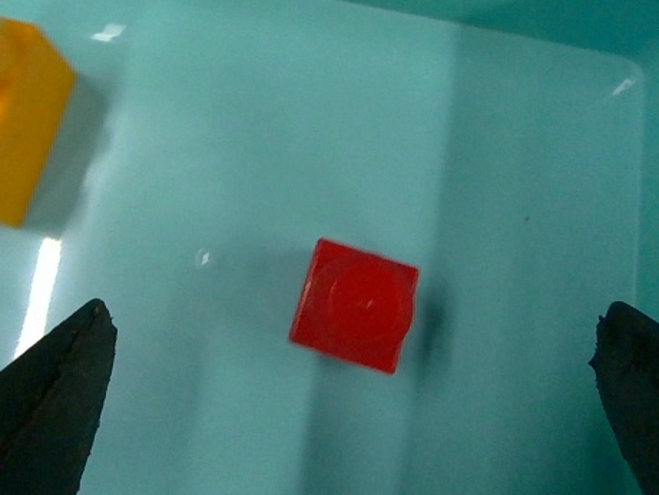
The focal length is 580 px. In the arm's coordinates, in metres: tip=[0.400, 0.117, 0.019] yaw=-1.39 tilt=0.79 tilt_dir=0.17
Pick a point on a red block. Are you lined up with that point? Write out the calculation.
Red block: pixel (356, 307)
Where the gripper would land if it went straight down: (333, 311)
Error right in the image ~ 0.005 m
Error up in the image ~ 0.001 m
Image right, in the arm's axes = (cos(yaw), sin(yaw)) = (cos(-1.39), sin(-1.39)) = (0.180, -0.984)
Image up, in the arm's axes = (-sin(yaw), cos(yaw)) = (0.984, 0.180)
Move = error right * image right + error up * image up = 0.005 * (0.180, -0.984) + 0.001 * (0.984, 0.180) = (0.002, -0.005) m
New position = tip + move = (0.400, 0.117) + (0.002, -0.005) = (0.402, 0.112) m
Distance to move = sqrt(0.002**2 + (-0.005)**2) = 0.005 m
Lined up (within 0.02 m)? 0.005 < 0.02, so yes
